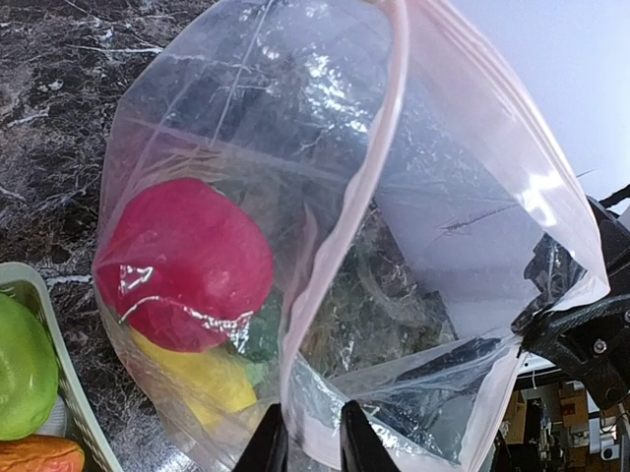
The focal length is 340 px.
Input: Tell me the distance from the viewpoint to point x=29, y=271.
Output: 13.7 centimeters
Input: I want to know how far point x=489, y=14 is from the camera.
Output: 43.3 centimeters
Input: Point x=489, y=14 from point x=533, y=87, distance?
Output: 14.7 centimeters
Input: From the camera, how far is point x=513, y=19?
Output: 41.4 centimeters
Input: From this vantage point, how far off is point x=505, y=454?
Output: 245.3 centimeters
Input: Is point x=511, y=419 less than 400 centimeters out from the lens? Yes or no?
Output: yes
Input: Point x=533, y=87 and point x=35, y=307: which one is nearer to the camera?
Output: point x=35, y=307
